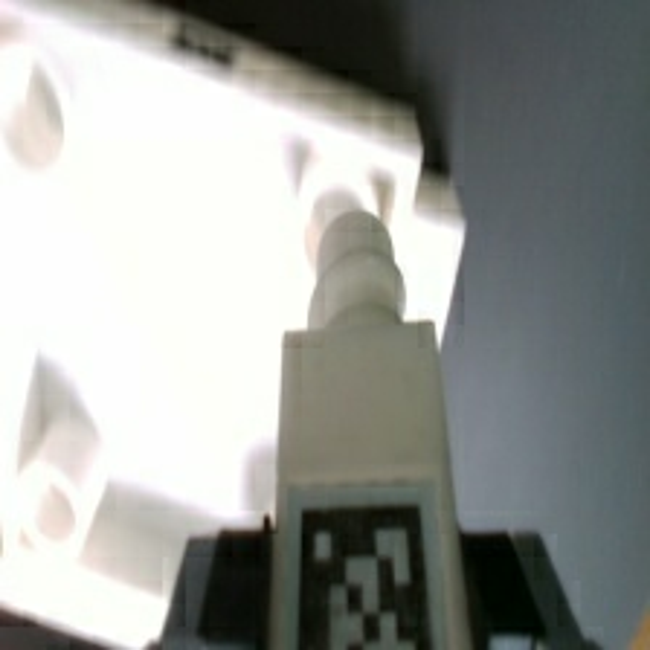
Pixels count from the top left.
pixel x=143, y=259 camera range ... 21 centimeters.
pixel x=581, y=166 distance from viewpoint ... 19 centimeters.
depth at pixel x=114, y=462 ... 23 centimeters.
pixel x=570, y=36 camera depth ... 18 centimeters.
camera range to pixel x=282, y=47 ... 18 centimeters.
depth of pixel x=4, y=552 ... 22 centimeters.
depth of pixel x=155, y=192 ... 20 centimeters.
